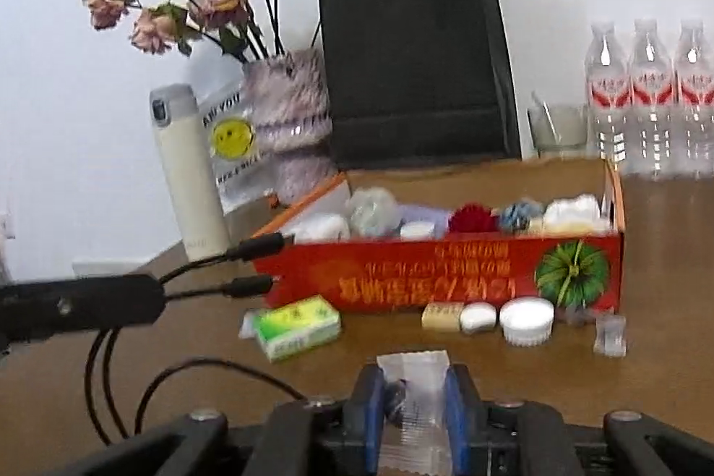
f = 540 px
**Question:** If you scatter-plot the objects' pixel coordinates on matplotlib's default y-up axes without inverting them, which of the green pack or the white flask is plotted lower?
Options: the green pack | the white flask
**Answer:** the white flask

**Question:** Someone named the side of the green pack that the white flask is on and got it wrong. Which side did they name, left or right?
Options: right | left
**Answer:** right

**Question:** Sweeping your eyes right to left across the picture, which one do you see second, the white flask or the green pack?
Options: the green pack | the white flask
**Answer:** the white flask

